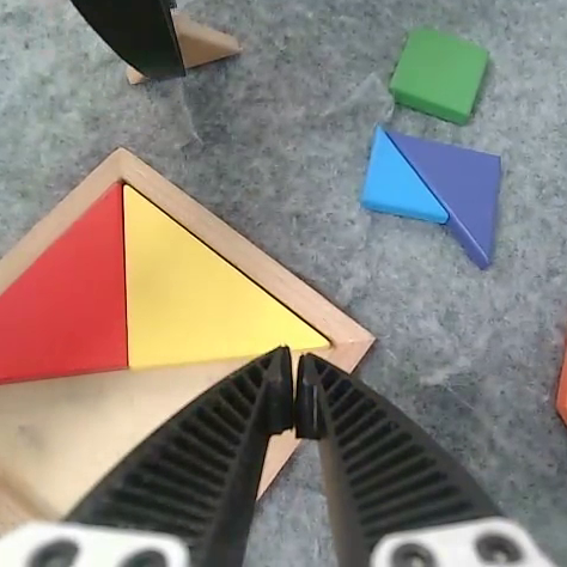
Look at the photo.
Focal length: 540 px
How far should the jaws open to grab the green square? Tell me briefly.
I'd put it at 36 mm.
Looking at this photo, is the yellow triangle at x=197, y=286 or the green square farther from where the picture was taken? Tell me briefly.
The green square is deeper.
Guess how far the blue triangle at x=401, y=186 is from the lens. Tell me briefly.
Estimated at 213 mm.
